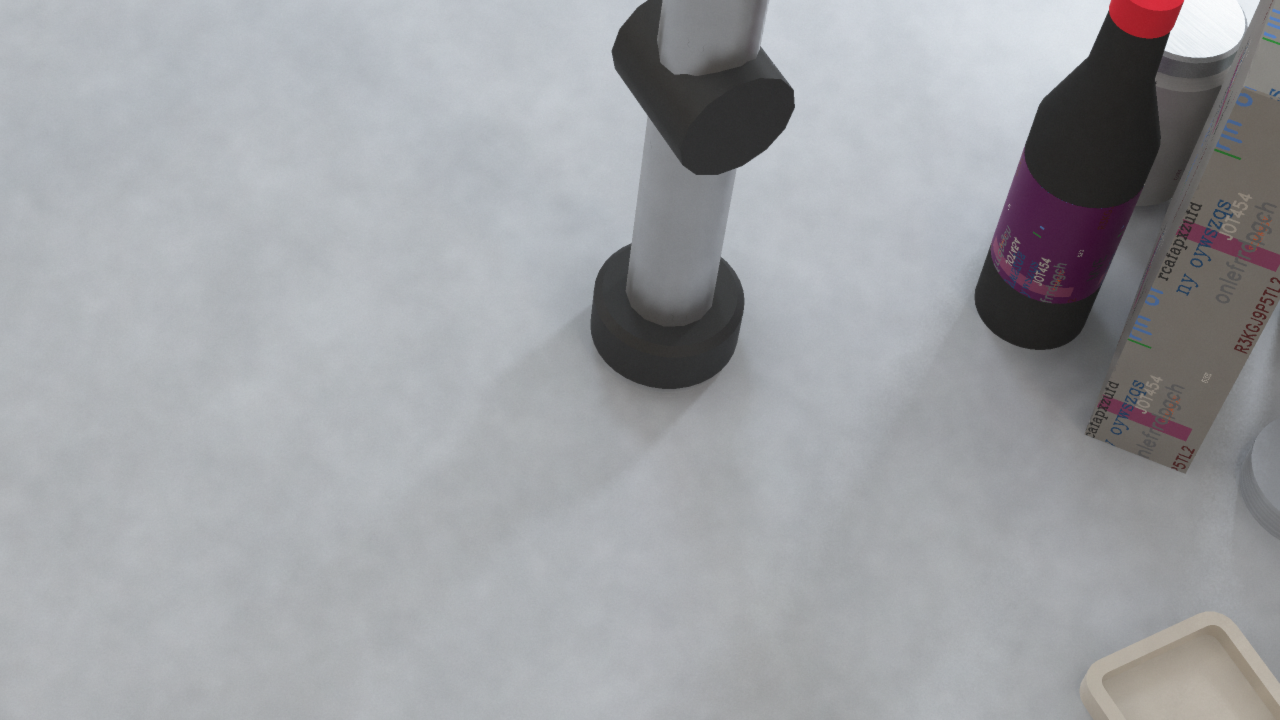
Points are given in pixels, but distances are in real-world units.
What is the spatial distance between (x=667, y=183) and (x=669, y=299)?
83 mm

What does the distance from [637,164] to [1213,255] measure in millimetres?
337

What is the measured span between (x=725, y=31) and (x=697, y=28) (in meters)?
0.012

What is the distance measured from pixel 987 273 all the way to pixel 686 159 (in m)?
0.238

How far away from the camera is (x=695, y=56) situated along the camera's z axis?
2.913ft

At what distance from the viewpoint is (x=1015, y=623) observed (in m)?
0.999

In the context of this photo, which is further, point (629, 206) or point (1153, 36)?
point (629, 206)

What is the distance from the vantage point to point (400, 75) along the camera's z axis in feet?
3.838

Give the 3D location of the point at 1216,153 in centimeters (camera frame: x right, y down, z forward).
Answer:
(24.3, -8.7, 89.0)

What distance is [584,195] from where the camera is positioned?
3.709 feet

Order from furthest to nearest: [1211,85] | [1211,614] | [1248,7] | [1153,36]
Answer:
1. [1248,7]
2. [1211,85]
3. [1211,614]
4. [1153,36]

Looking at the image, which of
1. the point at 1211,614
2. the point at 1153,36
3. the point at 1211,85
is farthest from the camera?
the point at 1211,85

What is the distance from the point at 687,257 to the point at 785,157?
0.183m

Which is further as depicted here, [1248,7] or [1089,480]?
[1248,7]

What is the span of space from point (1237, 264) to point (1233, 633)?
0.180 metres

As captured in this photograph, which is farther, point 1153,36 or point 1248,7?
point 1248,7

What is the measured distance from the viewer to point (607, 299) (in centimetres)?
104.7

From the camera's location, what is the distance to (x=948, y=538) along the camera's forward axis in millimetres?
1023

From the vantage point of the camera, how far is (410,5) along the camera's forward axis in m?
1.202

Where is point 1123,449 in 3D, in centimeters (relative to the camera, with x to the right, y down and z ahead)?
(24.3, 4.5, 106.1)

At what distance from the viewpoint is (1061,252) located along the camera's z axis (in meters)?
1.030

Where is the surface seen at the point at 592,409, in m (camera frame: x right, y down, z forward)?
(-0.024, 0.025, 1.050)

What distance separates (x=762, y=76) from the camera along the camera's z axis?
2.937 ft
